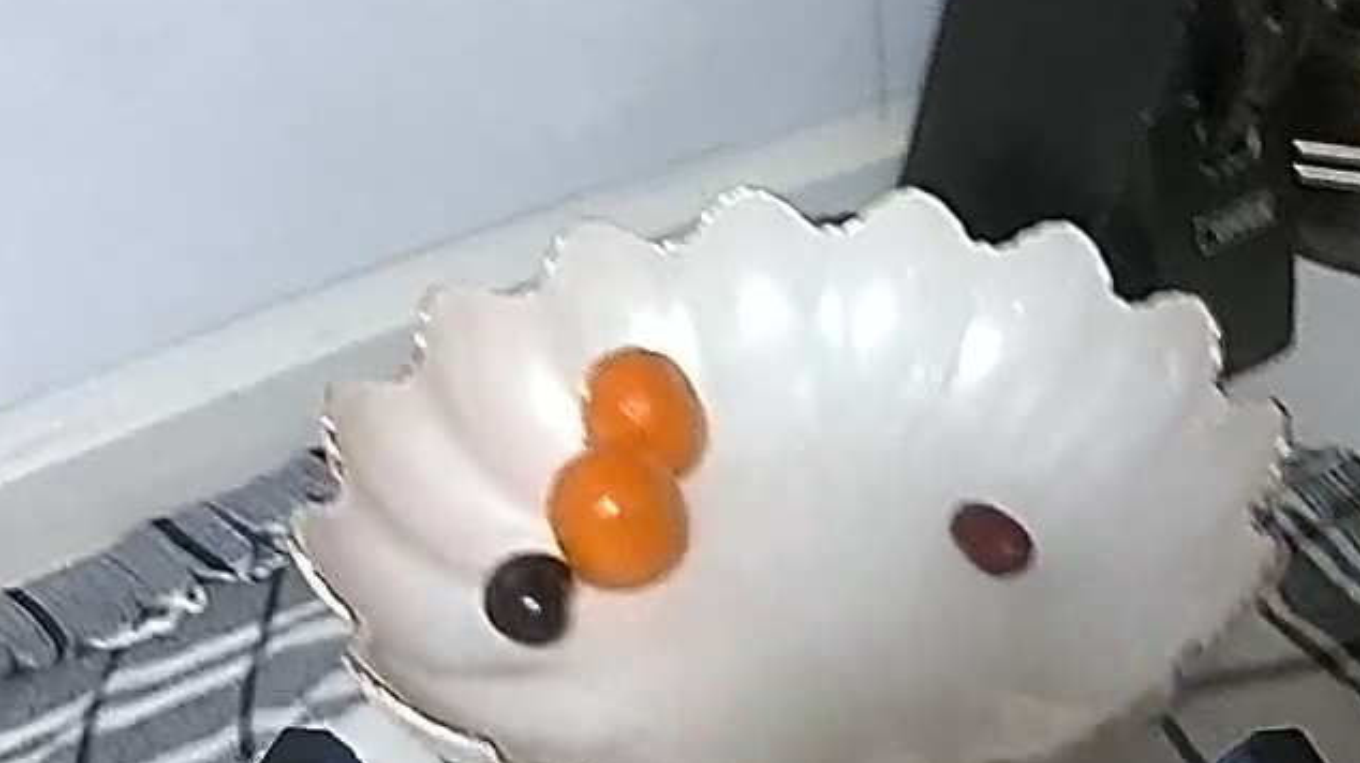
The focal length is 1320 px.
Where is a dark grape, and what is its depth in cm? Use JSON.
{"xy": [528, 599], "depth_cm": 38.1}
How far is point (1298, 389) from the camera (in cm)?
48.9
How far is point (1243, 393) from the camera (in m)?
0.493
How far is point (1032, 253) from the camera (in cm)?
46.2
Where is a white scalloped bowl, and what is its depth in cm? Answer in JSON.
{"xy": [1022, 316], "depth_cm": 46.1}
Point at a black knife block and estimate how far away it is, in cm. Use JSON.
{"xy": [1129, 58], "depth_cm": 41.5}
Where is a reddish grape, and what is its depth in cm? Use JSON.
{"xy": [989, 541], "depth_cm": 40.1}
